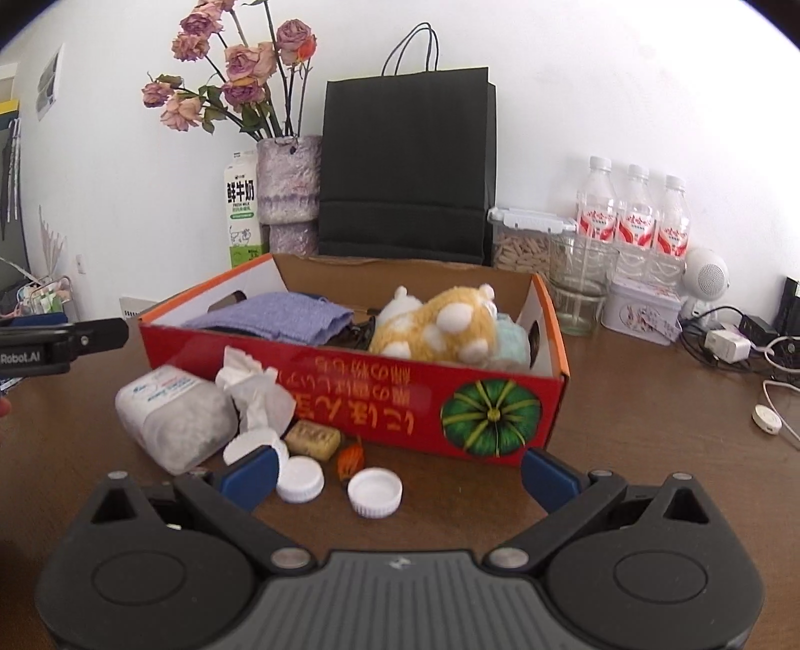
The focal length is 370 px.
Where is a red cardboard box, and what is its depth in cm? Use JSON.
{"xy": [380, 400], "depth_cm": 22.5}
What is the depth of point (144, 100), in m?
0.429
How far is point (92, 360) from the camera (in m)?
0.345
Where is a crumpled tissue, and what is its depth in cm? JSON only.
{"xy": [255, 390], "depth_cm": 21.6}
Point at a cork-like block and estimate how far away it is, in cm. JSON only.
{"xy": [313, 438], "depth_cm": 23.3}
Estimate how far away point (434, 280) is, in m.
0.413
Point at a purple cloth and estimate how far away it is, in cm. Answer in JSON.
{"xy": [273, 314], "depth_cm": 29.3}
